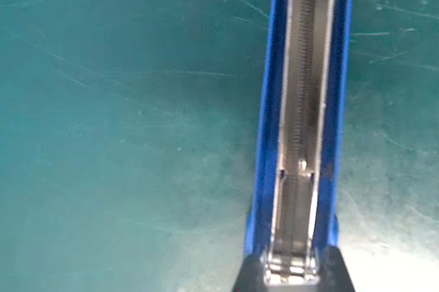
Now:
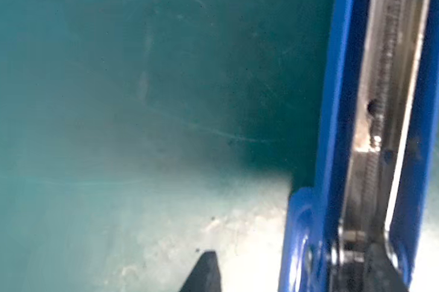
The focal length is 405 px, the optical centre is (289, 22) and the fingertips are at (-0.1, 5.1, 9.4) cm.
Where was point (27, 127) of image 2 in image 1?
[24, 233]
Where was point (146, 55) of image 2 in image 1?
[102, 171]
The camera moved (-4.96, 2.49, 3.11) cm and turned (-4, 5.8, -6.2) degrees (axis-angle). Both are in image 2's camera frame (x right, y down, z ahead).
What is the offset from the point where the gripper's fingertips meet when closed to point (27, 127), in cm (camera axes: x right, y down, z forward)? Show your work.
Match in image 1: (24, 233)
Lens distortion: small
Corrected for the turn = (24, 233) rotated by (4, -5.8, 6.2) degrees = (-50, 180)
Parallax in x = -50 - 27 = -77 px
Pixels from centre = -50 - 289 = -339 px
Depth = (focal length · move right - pixels from centre · move ahead) / parallax = (405 · (-4.96) - (-339) · 3.11) / (-77) = (-2008.8 - (-1054.29)) / (-77) = -954.51 / (-77) = 12.4 cm
Right of the camera ≈ -8.0 cm
Down from the camera ≈ 3.0 cm
From the fingertips = (right, down, depth) - fingertips = (-8.0, 3.0, 12.4) - (-0.1, 5.1, 9.4) = (-7.9, -2.1, 3.0) cm
Would closing now pinch that exact spot? no
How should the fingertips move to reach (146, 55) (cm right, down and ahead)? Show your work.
Match in image 1: (102, 171)
Lens distortion: small
Corrected for the turn = (102, 171) rotated by (4, -5.8, 6.2) degrees = (40, 123)
Parallax in x = 40 - 146 = -106 px
Pixels from centre = 40 - 289 = -249 px
Depth = (focal length · move right - pixels from centre · move ahead) / parallax = (405 · (-4.96) - (-249) · 3.11) / (-106) = (-2008.8 - (-774.39)) / (-106) = -1234.41 / (-106) = 11.6 cm
Right of the camera = (x - centre x) · depth / focal length = (146 - 289) · 11.6 / 405 = -4.1 cm
Down from the camera = (y - centre y) · depth / focal length = (55 - 22) · 11.6 / 405 = 0.9 cm
From the fingertips = (right, down, depth) - fingertips = (-4.1, 0.9, 11.6) - (-0.1, 5.1, 9.4) = (-4.0, -4.2, 2.2) cm
Would closing now pinch that exact spot? no
